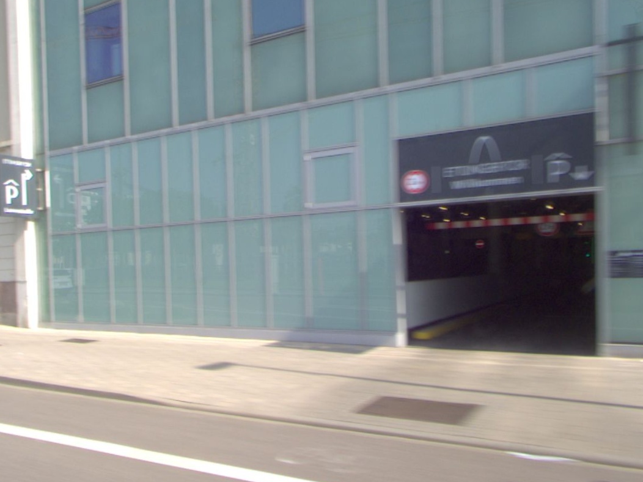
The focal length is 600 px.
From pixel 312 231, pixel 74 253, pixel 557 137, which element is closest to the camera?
pixel 557 137

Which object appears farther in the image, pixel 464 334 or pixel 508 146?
pixel 464 334

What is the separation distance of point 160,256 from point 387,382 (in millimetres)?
7298

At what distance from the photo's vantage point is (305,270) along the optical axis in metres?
12.1

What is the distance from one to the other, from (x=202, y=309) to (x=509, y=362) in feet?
22.0

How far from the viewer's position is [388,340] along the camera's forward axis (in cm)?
1119

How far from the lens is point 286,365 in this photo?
9741mm

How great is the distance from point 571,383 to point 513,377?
0.74 meters

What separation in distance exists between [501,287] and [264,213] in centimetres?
1033

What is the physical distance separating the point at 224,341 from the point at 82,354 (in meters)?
2.94

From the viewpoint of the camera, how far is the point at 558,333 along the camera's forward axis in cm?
1338

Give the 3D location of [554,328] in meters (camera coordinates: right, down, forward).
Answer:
(5.28, 1.96, 14.18)

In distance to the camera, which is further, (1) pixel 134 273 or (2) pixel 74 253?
(2) pixel 74 253

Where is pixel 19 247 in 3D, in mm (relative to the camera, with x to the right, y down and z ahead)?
(-8269, 162, 15781)

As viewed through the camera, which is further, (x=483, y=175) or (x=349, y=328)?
(x=349, y=328)

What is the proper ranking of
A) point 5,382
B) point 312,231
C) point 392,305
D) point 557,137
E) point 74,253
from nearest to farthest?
point 5,382 < point 557,137 < point 392,305 < point 312,231 < point 74,253

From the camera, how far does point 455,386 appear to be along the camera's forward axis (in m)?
8.05

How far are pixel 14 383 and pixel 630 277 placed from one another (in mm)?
9574

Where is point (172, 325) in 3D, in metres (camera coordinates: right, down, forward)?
(-3.48, 1.88, 13.63)

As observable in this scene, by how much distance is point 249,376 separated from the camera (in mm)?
8978

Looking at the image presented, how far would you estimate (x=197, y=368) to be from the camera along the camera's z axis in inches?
381

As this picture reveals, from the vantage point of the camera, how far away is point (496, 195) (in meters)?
10.4

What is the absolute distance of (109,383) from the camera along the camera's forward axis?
27.9 ft
